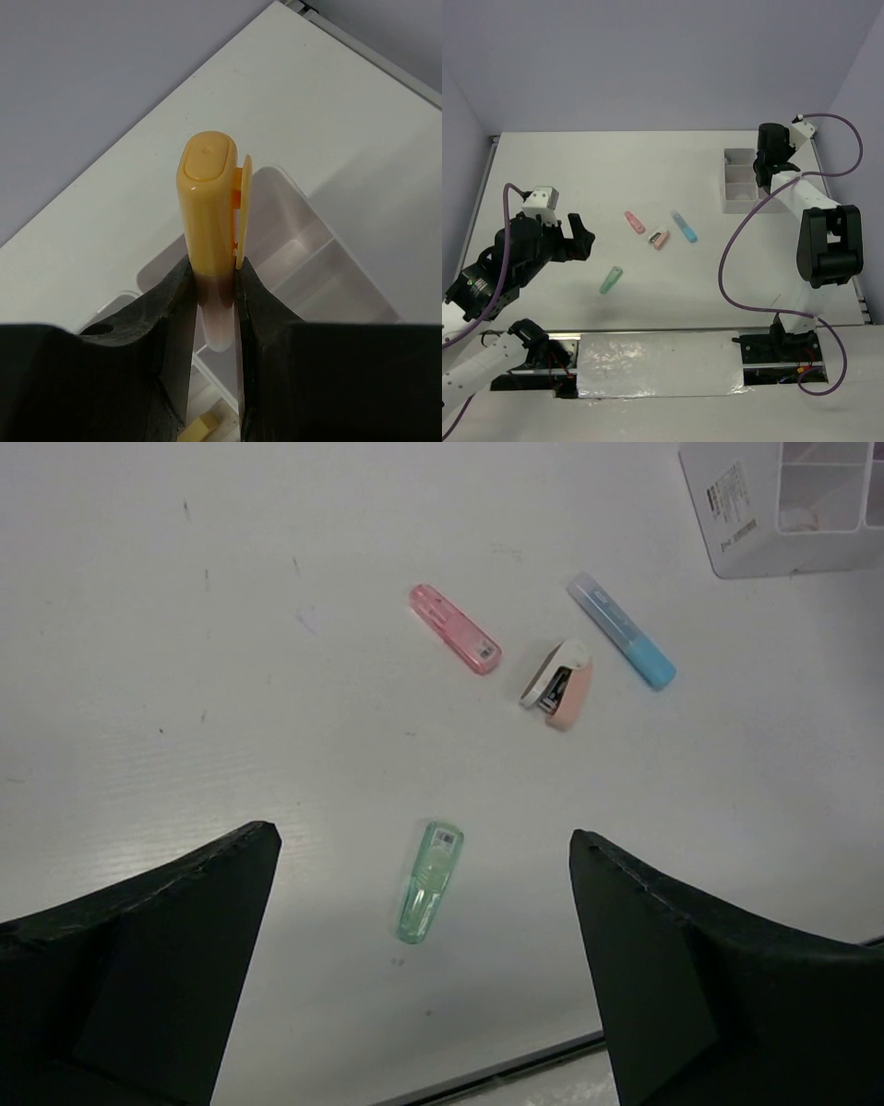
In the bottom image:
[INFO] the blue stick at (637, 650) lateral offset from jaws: Right by 16.5 centimetres.
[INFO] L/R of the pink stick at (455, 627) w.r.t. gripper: Right.
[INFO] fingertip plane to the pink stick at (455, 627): 26.9 centimetres.
